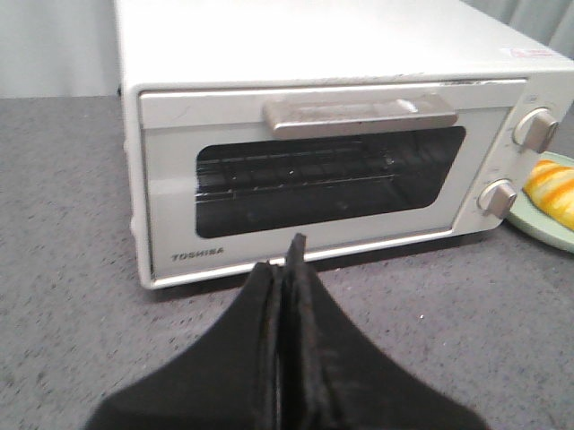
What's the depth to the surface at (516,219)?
The surface at (516,219) sits 49.5 cm from the camera.
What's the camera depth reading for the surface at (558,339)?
Along the camera's viewing axis, the surface at (558,339) is 39.3 cm out.
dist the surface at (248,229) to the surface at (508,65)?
The Euclidean distance from the surface at (248,229) to the surface at (508,65) measures 23.7 cm.
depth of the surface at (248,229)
The camera is separated from the surface at (248,229) by 35.4 cm.
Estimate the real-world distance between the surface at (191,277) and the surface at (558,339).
The straight-line distance between the surface at (191,277) and the surface at (558,339) is 32.6 cm.
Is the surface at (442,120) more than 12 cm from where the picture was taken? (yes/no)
Yes
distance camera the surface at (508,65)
Along the camera's viewing axis, the surface at (508,65) is 33.8 cm out.
